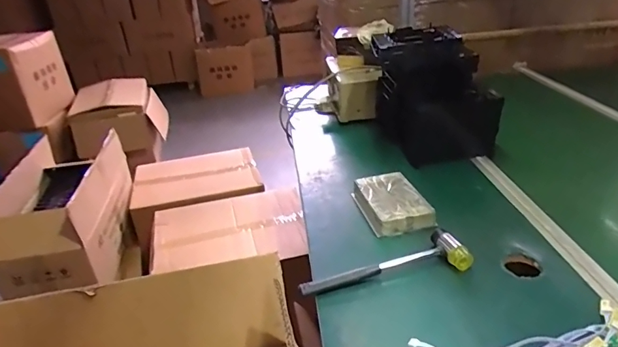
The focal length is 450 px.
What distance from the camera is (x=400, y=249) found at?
782 millimetres

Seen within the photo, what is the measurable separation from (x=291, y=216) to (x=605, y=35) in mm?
1348

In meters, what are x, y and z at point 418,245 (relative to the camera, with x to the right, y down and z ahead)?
(0.189, 0.125, 0.780)

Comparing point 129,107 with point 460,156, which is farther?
point 129,107

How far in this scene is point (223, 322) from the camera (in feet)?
1.848

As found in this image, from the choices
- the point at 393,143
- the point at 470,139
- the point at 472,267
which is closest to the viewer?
the point at 472,267

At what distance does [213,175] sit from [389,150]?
94.5 centimetres

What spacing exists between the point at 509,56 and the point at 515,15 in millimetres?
183

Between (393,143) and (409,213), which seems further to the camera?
(393,143)

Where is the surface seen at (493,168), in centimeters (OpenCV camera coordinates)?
(41.3, -1.1, 100.8)

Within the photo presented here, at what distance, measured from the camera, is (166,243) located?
1.448m

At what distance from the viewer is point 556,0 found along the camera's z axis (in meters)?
1.669

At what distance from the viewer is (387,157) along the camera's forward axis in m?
1.105

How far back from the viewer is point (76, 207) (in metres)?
1.238

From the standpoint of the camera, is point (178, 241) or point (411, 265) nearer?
point (411, 265)

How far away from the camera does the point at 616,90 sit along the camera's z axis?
1.728 meters

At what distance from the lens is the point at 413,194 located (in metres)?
0.849

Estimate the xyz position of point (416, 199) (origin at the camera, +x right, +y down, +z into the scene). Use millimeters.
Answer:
(199, 48, 834)

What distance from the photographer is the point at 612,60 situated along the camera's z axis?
170.0 cm

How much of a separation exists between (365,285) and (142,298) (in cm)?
32.8

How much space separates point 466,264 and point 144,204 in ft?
4.399

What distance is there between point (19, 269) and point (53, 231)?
144mm

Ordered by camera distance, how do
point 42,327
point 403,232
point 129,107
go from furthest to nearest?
point 129,107, point 403,232, point 42,327
